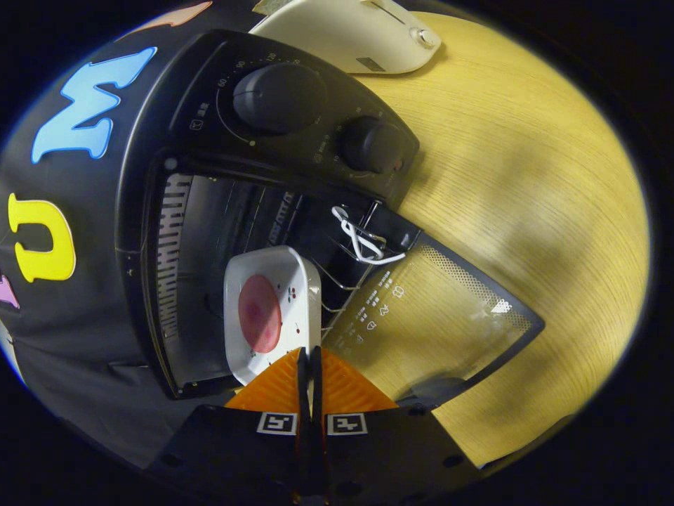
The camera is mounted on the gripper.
**Question:** From the camera, how far is the black toaster oven at [142, 211]? Reply in plain English.
**Answer:** About 0.066 m from the camera.

**Question:** Find out if point [398, 369] is farther than 0.08 m from the camera
**Answer:** Yes

**Question:** So how far away from us is point [383, 193] in this picture? Reply in plain English.
**Answer:** Point [383, 193] sits about 0.163 m away.

